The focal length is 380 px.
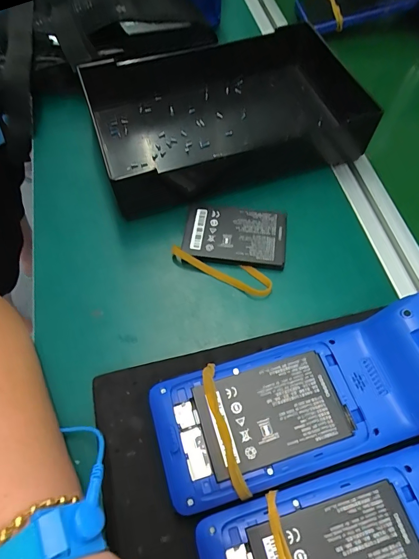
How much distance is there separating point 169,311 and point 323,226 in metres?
0.16

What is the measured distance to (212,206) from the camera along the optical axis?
1.156 feet

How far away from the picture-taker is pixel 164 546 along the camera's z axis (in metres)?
0.23

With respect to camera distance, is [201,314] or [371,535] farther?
[201,314]

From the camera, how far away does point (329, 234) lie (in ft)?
1.16

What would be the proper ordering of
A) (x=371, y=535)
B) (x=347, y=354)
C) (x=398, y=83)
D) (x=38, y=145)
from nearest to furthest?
(x=371, y=535) → (x=347, y=354) → (x=38, y=145) → (x=398, y=83)

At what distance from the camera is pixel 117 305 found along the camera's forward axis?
1.021 ft

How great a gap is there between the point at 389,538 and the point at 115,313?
231mm

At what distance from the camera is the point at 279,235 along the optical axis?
0.34 meters

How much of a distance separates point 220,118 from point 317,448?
0.34m

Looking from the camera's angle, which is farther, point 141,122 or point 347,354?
point 141,122

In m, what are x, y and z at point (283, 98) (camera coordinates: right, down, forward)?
(0.083, -0.202, 0.429)

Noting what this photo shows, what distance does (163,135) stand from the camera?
402mm

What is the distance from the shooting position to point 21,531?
18.2 centimetres

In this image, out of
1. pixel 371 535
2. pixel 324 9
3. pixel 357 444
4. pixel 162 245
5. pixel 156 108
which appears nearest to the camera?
pixel 371 535

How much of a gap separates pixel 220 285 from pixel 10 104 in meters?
0.30

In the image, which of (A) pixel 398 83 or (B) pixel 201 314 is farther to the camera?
(A) pixel 398 83

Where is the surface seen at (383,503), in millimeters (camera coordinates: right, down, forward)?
(100, 129, 221)

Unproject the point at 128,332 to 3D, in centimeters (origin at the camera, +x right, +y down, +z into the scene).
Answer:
(-6.4, 4.2, 30.4)

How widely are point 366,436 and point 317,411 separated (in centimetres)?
3.3

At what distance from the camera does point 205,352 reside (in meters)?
0.29

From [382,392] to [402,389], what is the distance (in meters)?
0.01

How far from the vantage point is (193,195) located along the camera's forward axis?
37.0 cm
